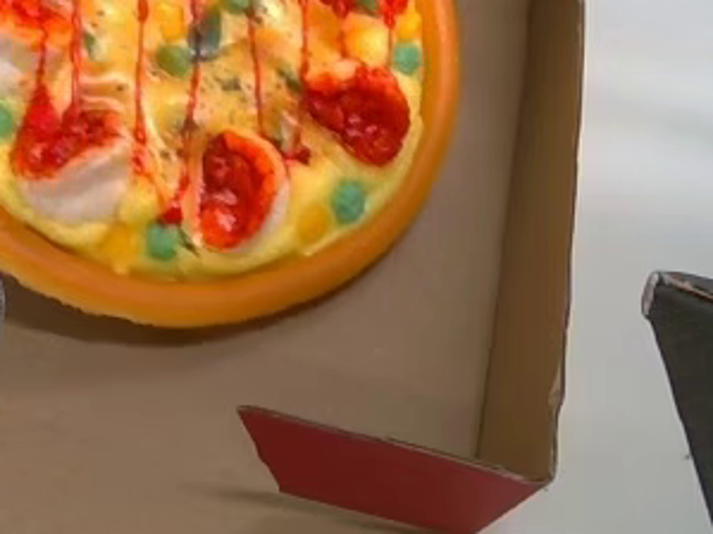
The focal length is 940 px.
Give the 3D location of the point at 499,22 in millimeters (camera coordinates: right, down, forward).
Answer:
(49, -85, 331)

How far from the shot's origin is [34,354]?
236 mm

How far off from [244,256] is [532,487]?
0.294 ft

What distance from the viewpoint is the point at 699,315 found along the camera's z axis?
0.096 metres

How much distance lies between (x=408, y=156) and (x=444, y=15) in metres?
0.047

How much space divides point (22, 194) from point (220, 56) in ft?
0.215

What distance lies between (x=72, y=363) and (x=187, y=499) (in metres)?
0.047

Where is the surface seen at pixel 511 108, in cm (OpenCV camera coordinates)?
(4.9, -5.1, 31.0)

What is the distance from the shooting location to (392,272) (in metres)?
0.268

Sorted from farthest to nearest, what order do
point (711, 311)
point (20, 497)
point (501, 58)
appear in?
point (501, 58), point (20, 497), point (711, 311)

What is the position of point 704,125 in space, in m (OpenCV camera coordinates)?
(0.112, -0.047, 0.320)

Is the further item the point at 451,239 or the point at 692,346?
the point at 451,239

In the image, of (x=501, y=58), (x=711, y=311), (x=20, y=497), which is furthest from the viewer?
(x=501, y=58)

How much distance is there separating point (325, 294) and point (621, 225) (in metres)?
0.094

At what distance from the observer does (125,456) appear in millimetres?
225

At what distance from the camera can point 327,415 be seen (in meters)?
0.240

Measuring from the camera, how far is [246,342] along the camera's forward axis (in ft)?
0.817

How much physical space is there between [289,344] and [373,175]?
2.02 inches

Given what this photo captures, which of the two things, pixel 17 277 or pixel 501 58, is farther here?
pixel 501 58

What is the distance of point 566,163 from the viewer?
0.257 m

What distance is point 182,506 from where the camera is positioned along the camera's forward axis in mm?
221

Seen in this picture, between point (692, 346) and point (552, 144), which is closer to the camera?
point (692, 346)

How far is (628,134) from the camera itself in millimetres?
313
